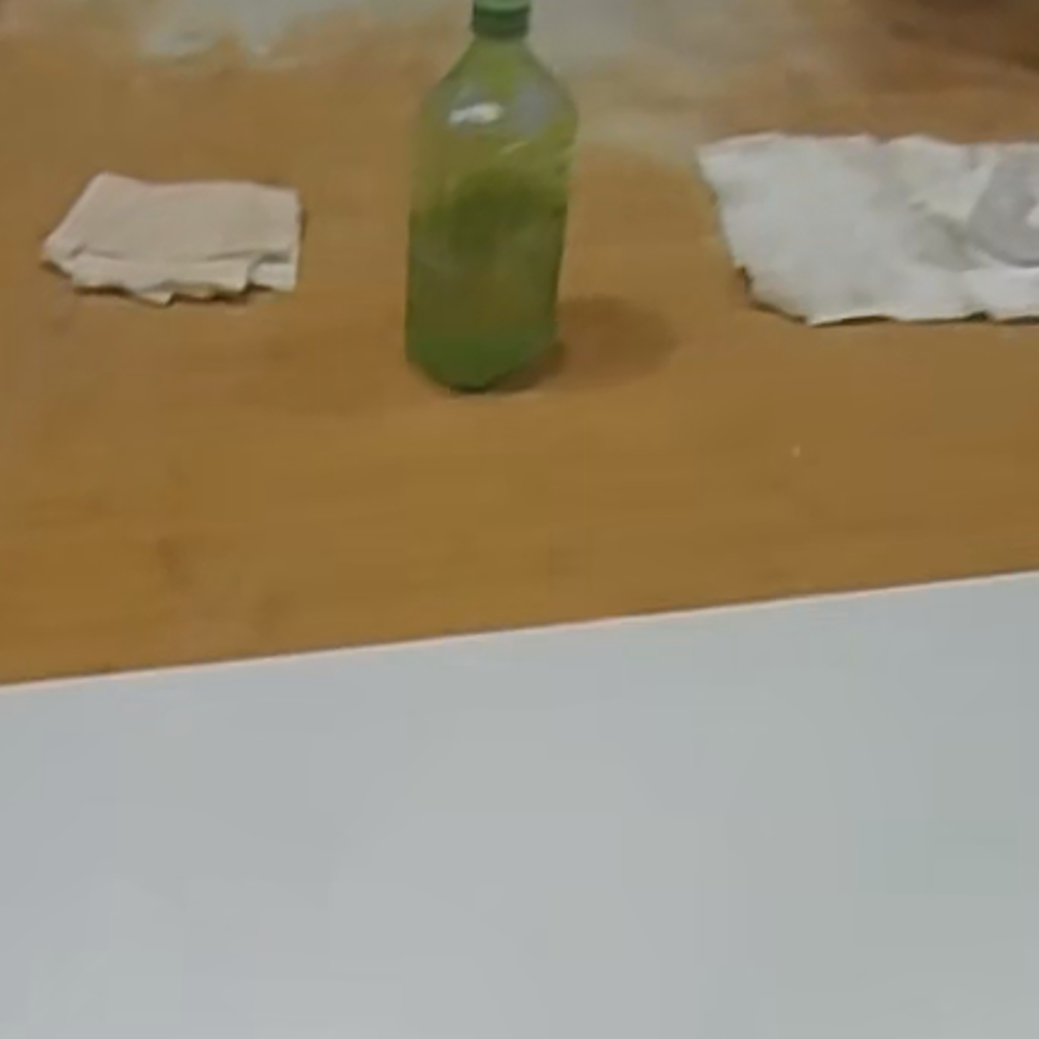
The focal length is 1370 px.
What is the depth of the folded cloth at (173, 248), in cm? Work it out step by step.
Edges: (45, 237), (300, 251)
Actual span ≈ 16.3 cm
Apparent span = √((300 - 45)² + (251 - 237)²) = 255 px
Distance = focal length × actual span / apparent span = 1370 × 16.3 / 255 = 87.6 cm
